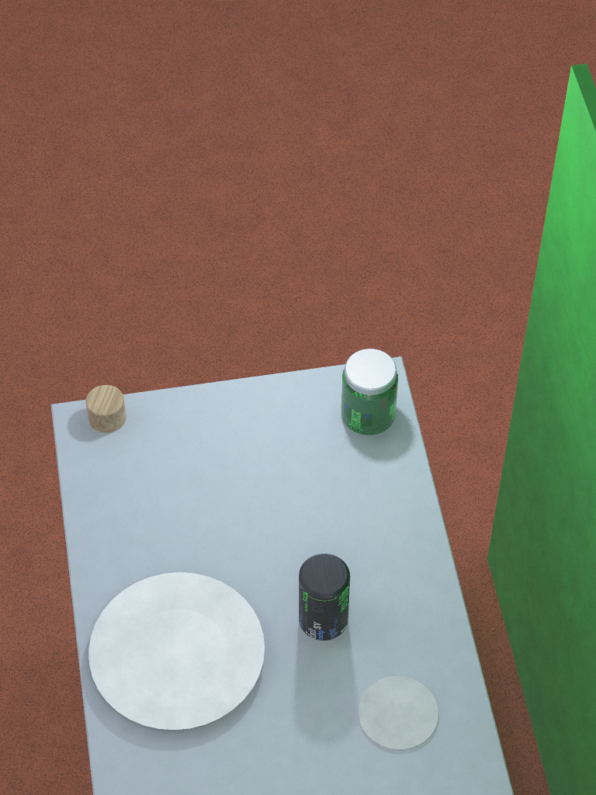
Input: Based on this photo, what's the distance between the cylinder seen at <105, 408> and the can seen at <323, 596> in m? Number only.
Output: 0.5
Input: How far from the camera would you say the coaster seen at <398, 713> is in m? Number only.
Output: 2.3
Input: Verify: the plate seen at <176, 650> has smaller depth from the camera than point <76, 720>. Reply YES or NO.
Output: YES
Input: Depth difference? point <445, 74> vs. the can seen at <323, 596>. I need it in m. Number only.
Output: 1.7
